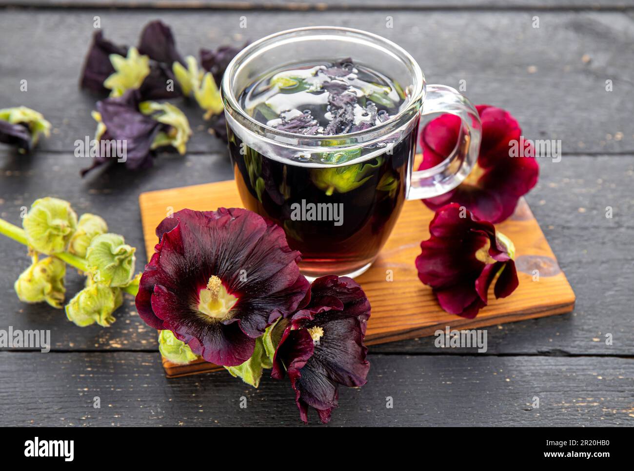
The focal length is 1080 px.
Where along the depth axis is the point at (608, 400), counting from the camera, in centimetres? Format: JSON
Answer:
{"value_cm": 44.7}
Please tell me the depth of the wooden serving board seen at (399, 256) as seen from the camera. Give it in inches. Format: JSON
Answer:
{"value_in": 19.7}
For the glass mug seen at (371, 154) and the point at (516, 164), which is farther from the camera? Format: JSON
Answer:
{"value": "point at (516, 164)"}
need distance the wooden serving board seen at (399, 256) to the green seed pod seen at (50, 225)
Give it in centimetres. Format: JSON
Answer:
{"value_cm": 15.8}
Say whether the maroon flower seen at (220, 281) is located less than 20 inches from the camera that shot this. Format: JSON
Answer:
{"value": true}
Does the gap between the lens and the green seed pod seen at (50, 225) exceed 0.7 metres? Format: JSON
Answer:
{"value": false}
